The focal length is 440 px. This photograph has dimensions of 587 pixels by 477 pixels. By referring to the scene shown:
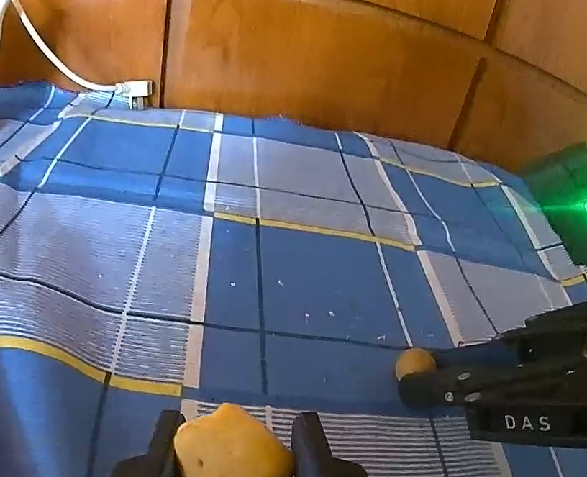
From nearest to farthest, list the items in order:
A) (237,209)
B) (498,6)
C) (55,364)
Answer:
(55,364) < (237,209) < (498,6)

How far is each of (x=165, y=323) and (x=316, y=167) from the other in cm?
24.6

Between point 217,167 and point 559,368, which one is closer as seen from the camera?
point 559,368

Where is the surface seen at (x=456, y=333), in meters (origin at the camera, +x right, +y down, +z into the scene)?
(0.114, 0.062, 0.286)

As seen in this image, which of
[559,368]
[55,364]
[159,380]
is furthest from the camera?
[159,380]

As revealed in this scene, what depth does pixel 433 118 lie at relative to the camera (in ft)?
1.84

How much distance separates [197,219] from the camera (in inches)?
12.44

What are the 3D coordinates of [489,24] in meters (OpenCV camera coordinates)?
(0.259, -0.285, 0.487)

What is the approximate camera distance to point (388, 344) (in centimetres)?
26.2

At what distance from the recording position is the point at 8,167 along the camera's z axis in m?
0.30

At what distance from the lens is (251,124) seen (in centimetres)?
47.9

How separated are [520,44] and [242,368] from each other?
556 millimetres

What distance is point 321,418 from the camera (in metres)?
0.21

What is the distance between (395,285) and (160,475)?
25.3 centimetres

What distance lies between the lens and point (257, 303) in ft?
0.86

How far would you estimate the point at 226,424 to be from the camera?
0.10 m

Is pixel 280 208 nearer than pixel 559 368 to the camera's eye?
No

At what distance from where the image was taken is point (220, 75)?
0.50 meters

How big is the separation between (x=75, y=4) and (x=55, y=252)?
341 millimetres

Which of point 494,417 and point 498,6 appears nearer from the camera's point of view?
point 494,417

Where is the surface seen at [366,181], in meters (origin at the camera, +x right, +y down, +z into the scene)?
(0.072, -0.057, 0.430)

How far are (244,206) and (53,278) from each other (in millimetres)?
161

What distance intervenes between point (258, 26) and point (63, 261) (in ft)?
1.18
